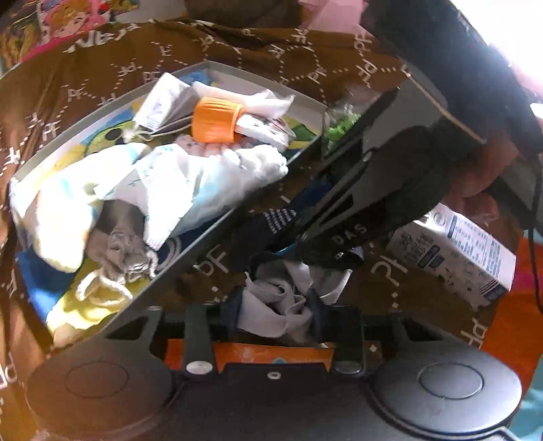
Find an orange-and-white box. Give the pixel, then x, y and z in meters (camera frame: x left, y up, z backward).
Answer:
(251, 353), at (0.011, -0.058, -0.113)

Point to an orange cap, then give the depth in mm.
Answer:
(214,119), 208 mm

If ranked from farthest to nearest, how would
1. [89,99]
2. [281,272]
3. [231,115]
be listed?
[89,99] → [231,115] → [281,272]

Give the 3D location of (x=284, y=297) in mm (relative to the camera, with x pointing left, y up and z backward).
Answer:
(-5, -34, -131)

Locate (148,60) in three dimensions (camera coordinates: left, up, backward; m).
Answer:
(0.214, 0.295, -0.317)

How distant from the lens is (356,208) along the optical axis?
0.108 m

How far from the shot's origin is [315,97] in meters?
0.353

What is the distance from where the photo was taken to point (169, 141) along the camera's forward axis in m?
0.247

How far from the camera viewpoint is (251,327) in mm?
115

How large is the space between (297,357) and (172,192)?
128mm

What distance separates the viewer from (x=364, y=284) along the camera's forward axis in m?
0.184

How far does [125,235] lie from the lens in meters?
0.165

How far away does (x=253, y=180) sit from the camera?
18.8cm

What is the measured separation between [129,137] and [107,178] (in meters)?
0.079

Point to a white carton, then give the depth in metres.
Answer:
[455,253], 0.156 metres

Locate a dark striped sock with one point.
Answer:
(268,226)

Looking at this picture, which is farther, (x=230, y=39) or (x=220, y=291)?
(x=230, y=39)

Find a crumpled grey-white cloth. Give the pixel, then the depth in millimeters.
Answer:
(275, 305), 131 millimeters

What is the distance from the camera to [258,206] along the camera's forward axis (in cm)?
22.8

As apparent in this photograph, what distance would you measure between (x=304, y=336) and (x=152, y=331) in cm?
6.8

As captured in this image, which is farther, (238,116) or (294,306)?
(238,116)

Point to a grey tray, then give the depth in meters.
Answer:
[238, 212], 0.205 meters

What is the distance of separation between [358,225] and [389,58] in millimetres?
347
